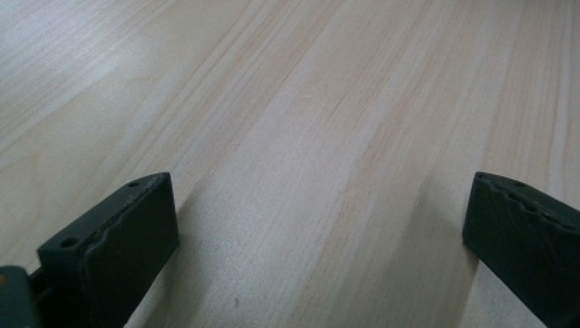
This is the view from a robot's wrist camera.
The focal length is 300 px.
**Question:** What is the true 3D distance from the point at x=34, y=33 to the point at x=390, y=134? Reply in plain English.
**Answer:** Looks like 17.0 cm.

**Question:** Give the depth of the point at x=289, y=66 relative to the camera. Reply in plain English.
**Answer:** Around 13.2 cm.

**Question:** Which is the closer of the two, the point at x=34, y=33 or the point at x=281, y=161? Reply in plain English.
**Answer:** The point at x=281, y=161 is nearer the lens.

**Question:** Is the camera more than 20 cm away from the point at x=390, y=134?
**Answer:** No.

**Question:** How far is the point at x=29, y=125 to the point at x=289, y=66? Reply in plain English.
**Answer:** That's roughly 10.8 cm.

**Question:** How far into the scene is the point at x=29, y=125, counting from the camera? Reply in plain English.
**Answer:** Somewhere near 11.7 cm.

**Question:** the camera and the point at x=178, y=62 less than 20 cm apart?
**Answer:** Yes.

